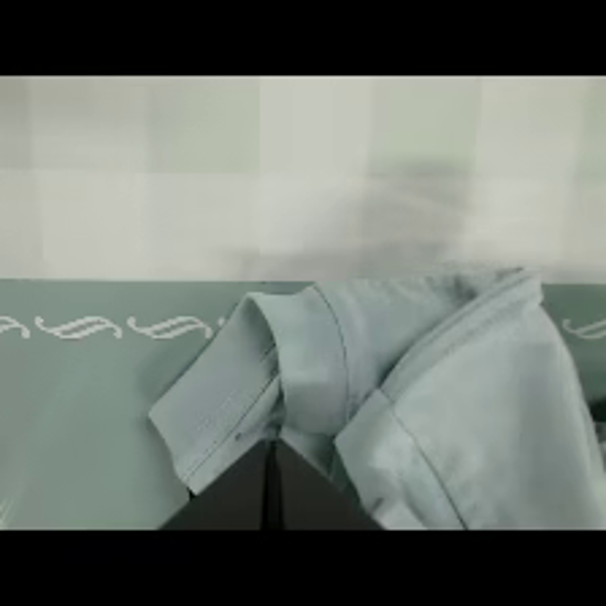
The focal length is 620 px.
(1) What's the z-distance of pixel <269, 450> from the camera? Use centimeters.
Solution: Roughly 18.4 centimeters from the viewpoint.
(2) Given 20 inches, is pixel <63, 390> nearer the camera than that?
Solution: yep
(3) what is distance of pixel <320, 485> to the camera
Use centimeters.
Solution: It's about 15.6 centimeters away.
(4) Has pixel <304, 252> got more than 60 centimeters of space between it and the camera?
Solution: nope
